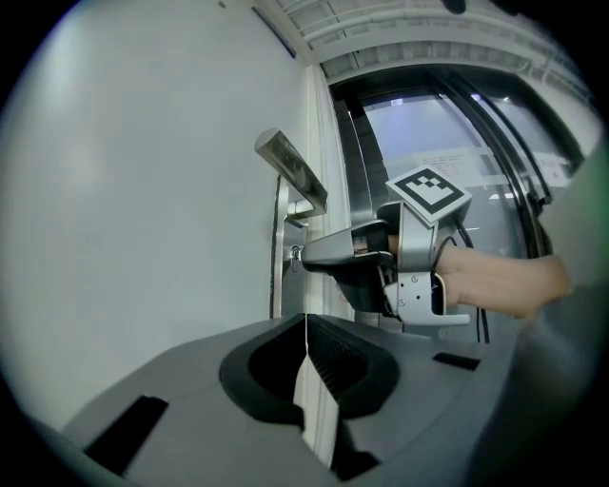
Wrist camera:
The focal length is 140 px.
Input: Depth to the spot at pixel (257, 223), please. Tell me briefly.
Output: 15.8cm or so.
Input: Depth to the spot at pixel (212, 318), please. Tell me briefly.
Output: 9.9cm from the camera.
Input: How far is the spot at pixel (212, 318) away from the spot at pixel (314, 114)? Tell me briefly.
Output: They're about 49.5cm apart.
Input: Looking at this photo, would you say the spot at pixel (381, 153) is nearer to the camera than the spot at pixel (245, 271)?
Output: no
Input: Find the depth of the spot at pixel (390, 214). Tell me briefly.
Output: I'd say 11.6cm.
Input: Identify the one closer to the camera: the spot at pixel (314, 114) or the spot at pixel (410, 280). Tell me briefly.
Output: the spot at pixel (410, 280)
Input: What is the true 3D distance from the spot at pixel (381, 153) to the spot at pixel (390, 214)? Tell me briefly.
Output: Somewhere around 76.6cm.
